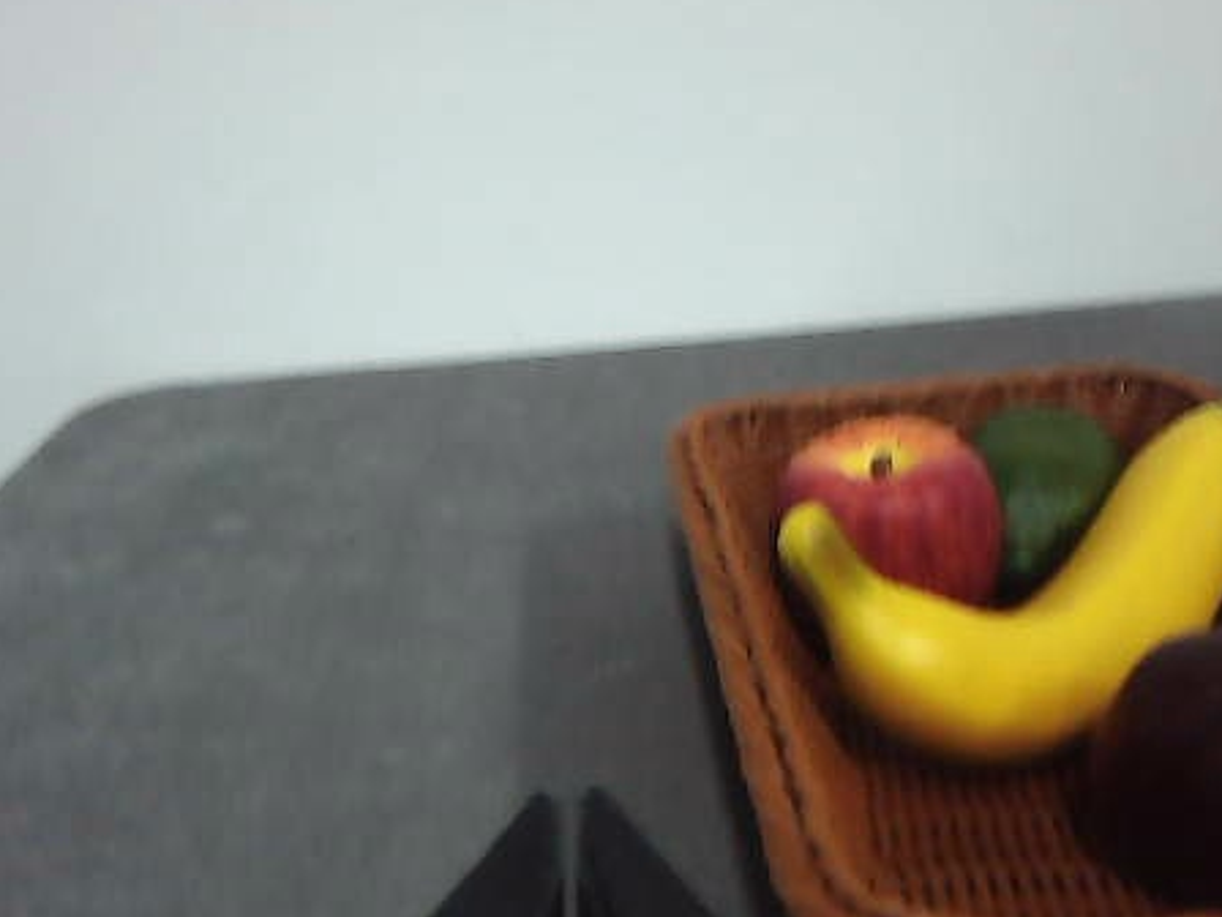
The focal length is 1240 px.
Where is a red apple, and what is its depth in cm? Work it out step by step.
Pixel: (912, 495)
Opposite edges: (814, 440), (1000, 550)
Span in pixels = √((1000 - 814)² + (550 - 440)²) = 216 px
Actual span ≈ 6.4 cm
Distance = focal length · actual span / span in pixels = 1240 · 6.4 / 216 = 36.7 cm
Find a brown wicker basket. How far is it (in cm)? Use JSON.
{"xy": [947, 885], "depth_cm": 30.2}
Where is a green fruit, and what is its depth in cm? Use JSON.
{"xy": [1051, 459], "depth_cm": 39.1}
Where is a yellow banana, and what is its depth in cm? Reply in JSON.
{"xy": [972, 680], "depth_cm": 30.5}
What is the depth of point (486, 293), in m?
0.708
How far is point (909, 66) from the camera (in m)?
0.662
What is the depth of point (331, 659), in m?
0.433
